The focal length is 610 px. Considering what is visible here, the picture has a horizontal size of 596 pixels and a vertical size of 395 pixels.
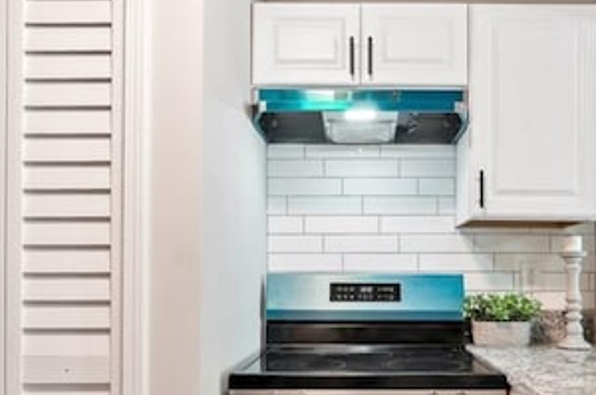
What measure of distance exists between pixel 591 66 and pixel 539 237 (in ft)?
2.23

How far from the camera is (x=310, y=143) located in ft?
8.37

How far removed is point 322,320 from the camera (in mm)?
2329

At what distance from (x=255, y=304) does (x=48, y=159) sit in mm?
920

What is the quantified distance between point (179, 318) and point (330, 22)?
1.23 meters

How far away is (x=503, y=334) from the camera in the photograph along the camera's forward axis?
7.31 feet

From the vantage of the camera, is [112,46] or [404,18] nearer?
[112,46]

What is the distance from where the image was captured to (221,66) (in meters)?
1.80

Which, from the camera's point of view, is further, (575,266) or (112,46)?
(575,266)

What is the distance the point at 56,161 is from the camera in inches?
62.9

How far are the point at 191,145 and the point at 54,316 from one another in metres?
0.54

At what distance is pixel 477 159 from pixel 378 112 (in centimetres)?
39

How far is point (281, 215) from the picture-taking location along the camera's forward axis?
2.53 metres

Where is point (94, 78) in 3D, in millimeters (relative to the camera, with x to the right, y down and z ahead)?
(-488, -279, 1615)

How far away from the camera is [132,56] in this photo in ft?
5.17

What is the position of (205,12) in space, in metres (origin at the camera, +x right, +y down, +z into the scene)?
(-0.22, -0.44, 1.61)

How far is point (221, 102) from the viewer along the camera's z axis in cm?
179

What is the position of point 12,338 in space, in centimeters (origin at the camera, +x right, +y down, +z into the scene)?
(-69, 35, 154)

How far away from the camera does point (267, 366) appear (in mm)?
1890

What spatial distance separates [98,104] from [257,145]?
0.82 m

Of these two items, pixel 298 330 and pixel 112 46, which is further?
pixel 298 330
